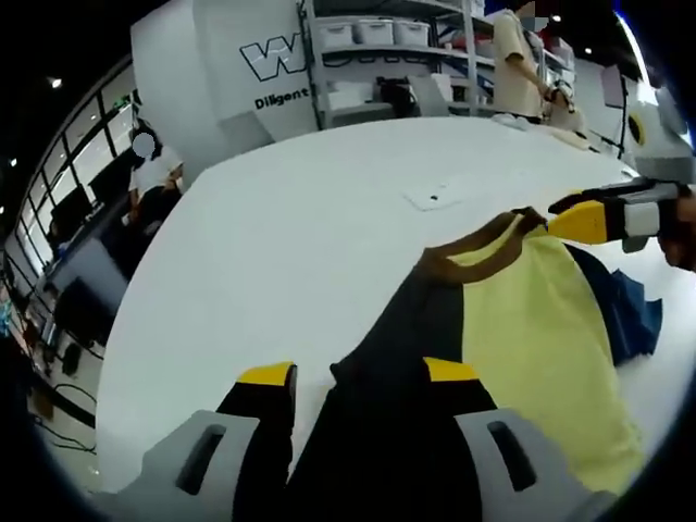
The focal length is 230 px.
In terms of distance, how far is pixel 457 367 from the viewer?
8.9 cm

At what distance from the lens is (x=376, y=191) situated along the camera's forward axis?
309 mm

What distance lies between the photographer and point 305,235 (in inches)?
10.05

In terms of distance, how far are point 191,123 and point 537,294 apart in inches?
92.23

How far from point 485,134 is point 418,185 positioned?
482 millimetres

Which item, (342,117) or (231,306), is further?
(342,117)

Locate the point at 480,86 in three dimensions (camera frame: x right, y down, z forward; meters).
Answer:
(1.656, -2.280, 2.033)

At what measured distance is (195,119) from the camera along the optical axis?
4.515ft

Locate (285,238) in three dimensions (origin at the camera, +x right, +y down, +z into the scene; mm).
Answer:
(-78, -25, 256)

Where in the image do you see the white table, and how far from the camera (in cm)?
[294,239], 25.1 cm

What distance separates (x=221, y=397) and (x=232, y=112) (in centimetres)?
241.7

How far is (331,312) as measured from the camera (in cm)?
17.7

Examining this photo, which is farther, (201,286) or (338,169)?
(338,169)

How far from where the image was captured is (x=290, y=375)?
9.1 cm

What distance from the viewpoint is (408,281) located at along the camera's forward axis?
0.18m

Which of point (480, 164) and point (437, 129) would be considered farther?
point (437, 129)

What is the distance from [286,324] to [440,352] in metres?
0.12

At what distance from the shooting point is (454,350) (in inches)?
5.25
